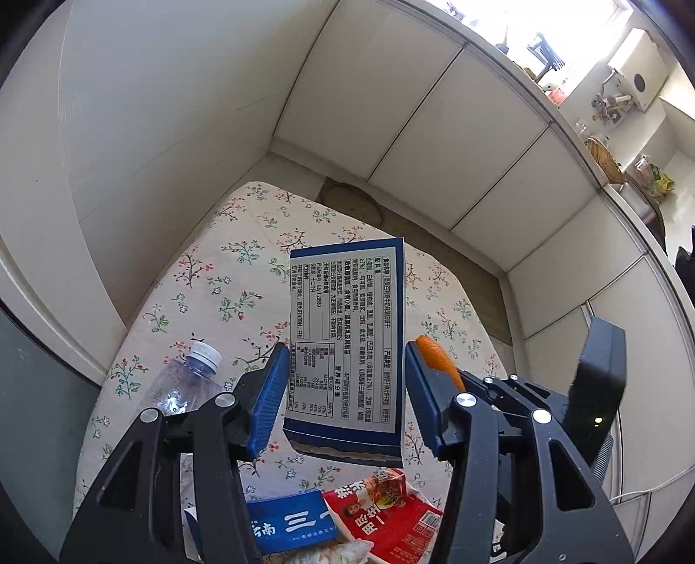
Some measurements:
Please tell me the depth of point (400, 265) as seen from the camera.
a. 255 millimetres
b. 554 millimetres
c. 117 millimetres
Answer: c
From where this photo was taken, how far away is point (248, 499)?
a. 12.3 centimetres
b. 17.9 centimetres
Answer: b
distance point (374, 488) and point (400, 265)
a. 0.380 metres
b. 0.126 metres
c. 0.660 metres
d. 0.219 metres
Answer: d
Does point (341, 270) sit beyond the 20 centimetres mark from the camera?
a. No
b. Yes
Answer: a
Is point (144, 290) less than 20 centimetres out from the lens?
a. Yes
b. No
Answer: b
